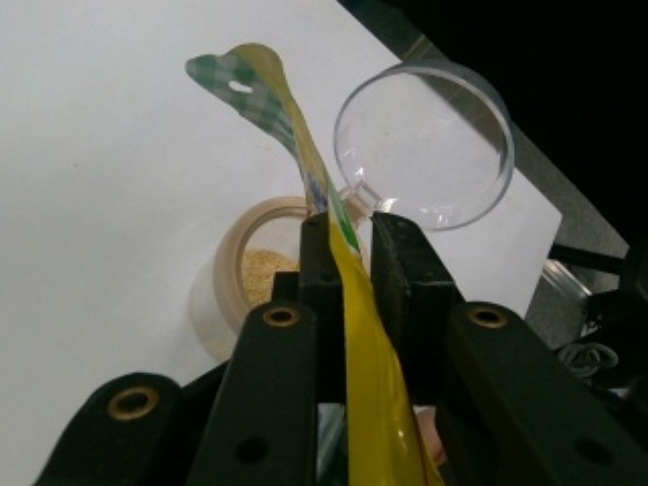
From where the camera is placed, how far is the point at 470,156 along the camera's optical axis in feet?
0.625

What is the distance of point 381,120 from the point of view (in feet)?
0.653

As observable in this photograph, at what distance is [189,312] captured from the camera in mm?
273

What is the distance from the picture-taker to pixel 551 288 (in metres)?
1.450

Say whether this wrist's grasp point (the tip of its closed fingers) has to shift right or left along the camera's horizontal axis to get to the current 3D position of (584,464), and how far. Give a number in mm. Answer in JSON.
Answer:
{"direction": "right", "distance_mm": 22}

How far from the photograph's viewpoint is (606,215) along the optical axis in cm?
123.5

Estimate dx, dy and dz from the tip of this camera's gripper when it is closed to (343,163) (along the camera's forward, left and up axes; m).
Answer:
(0.102, -0.002, 0.041)

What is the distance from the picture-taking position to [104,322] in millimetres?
251

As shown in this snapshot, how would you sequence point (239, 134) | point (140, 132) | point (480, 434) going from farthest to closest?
point (239, 134) > point (140, 132) > point (480, 434)

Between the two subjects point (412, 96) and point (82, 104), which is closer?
point (412, 96)

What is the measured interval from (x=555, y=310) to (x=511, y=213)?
3.991 feet

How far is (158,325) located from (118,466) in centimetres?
22.8

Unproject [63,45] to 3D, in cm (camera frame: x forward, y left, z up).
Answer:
(29.0, 17.6, 13.3)

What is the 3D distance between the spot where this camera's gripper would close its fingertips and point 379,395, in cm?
4.4

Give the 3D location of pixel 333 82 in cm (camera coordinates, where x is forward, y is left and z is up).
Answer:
(38.3, -0.8, 14.0)

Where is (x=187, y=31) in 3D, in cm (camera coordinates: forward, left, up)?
(33.5, 10.6, 16.4)

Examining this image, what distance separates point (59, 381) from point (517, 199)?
406 millimetres

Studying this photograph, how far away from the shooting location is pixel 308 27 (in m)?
0.391

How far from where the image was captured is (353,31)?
414 mm

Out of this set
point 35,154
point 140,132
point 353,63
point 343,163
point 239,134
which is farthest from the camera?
point 353,63

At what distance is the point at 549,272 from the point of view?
1443 millimetres

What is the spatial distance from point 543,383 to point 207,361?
9.39 inches

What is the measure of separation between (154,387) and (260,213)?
0.155 m

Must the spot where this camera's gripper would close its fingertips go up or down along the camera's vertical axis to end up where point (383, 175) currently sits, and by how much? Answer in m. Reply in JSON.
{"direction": "up", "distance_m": 0.035}

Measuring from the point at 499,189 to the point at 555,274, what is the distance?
1.413 meters

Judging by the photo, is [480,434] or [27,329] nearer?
[480,434]

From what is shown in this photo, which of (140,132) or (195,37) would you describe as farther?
(195,37)
